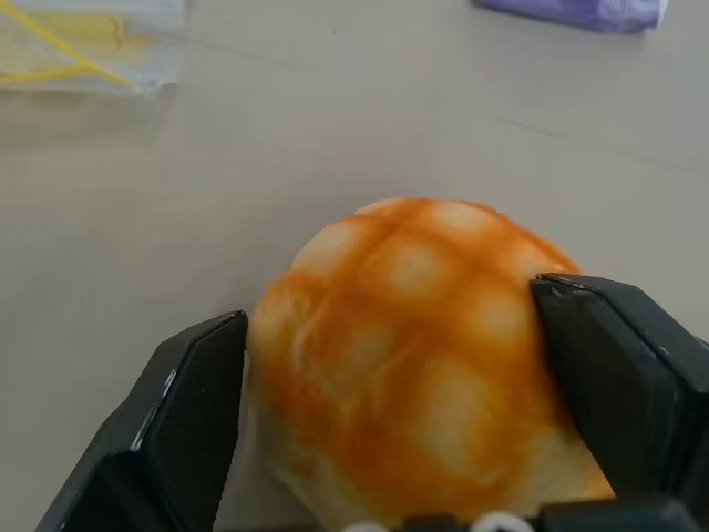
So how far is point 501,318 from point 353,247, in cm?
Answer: Approx. 3cm.
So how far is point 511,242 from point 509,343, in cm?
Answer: Approx. 2cm.
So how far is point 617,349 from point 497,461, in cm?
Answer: Approx. 3cm.
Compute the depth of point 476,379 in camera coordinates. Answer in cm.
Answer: Approx. 8cm.
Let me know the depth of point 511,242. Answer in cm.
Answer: Approx. 9cm.
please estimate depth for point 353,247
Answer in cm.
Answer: Approx. 9cm.
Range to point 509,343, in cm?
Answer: Approx. 8cm.
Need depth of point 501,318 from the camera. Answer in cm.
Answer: Approx. 8cm.
